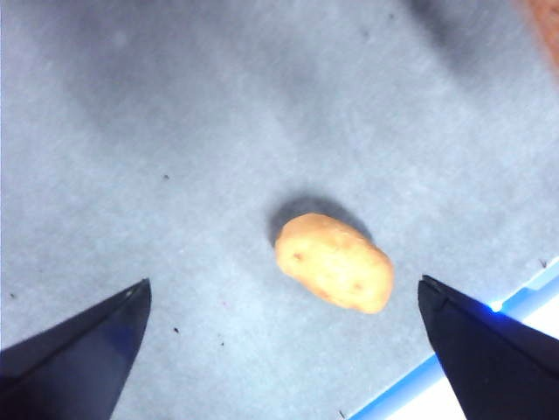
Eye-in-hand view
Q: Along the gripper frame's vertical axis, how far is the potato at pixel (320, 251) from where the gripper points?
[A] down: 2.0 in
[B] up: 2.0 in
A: A
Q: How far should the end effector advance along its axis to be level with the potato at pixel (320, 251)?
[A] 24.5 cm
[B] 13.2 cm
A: B
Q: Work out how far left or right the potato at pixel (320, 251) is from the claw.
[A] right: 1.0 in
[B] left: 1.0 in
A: A
